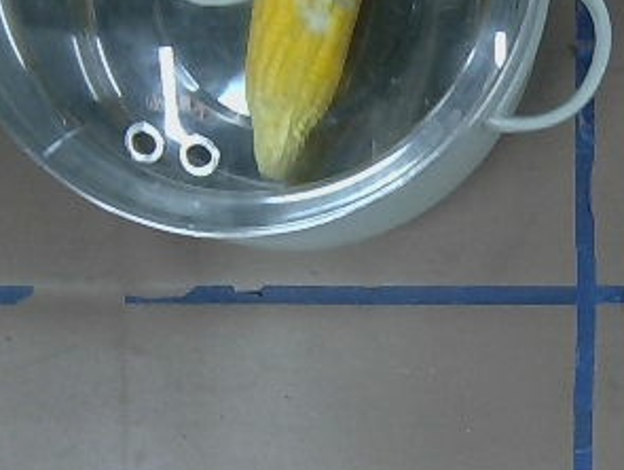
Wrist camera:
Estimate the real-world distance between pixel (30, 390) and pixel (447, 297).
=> They're about 23.7 cm apart.
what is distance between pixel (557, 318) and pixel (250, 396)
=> Approximately 17.2 cm.
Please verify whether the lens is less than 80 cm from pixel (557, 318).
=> Yes
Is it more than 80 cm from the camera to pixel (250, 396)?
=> No
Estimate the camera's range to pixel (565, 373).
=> 50.8 cm, roughly.
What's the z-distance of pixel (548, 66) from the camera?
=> About 50.9 cm.
